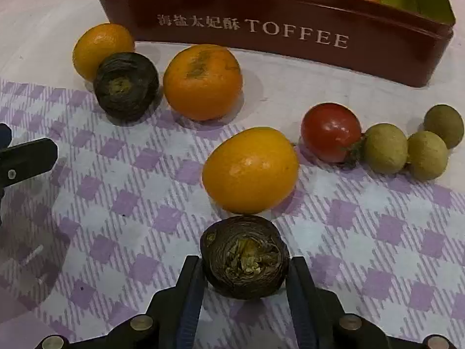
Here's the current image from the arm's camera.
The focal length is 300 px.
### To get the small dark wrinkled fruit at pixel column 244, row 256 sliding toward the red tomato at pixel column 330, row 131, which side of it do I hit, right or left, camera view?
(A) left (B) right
A

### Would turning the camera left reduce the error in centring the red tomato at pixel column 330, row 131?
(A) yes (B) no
B

